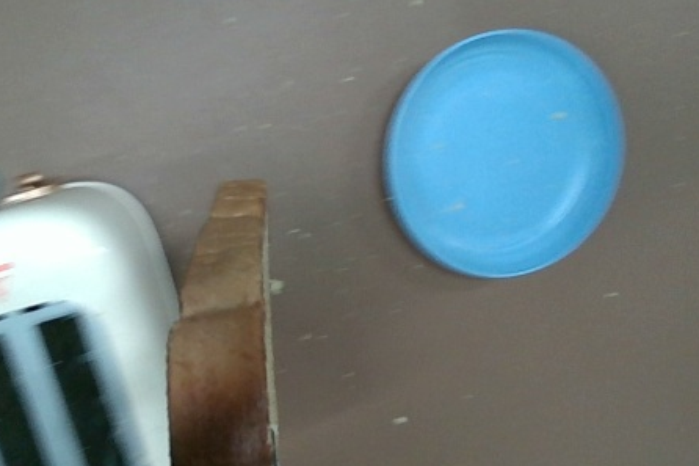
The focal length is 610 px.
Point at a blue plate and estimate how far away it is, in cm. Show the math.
Pixel: (505, 154)
Edge pixels: (503, 30), (503, 276)
Apparent span = 276 - 30 = 246 px
Actual span ≈ 19.8 cm
Distance from the camera = focal length * actual span / apparent span = 610 * 19.8 / 246 = 49.1 cm
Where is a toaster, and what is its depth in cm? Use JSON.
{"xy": [32, 350], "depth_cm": 32.2}
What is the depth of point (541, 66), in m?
0.492
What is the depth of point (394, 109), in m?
0.492
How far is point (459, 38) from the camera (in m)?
0.492
